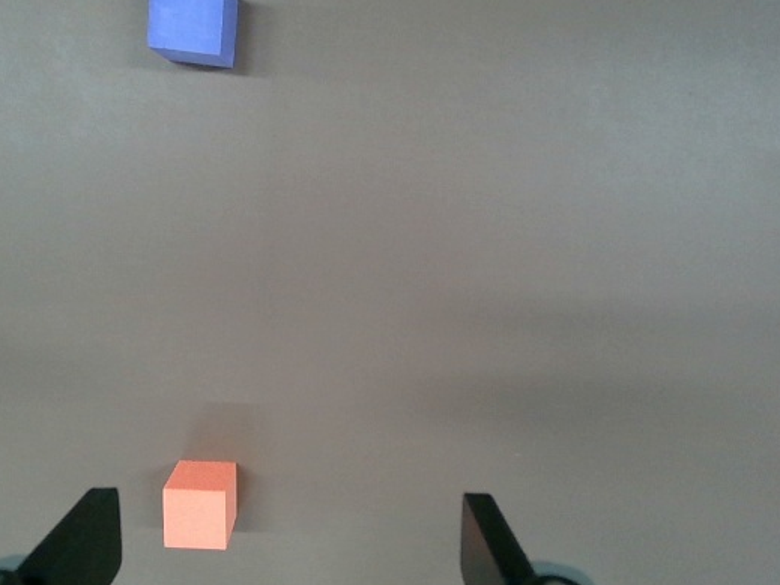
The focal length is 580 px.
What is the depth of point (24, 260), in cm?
55.7
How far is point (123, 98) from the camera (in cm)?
52.7
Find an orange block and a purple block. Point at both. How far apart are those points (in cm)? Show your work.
Orange block: pixel (200, 504), depth ≈ 55.2 cm
Purple block: pixel (191, 17), depth ≈ 46.1 cm
Offset across the image ≈ 42.1 cm
Depth offset = 55.2 − 46.1 = 9.1 cm
Total distance = √(offset across the image² + depth offset²) = √(42.1² + 9.1²) = 43.1 cm
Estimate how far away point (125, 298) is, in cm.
56.5
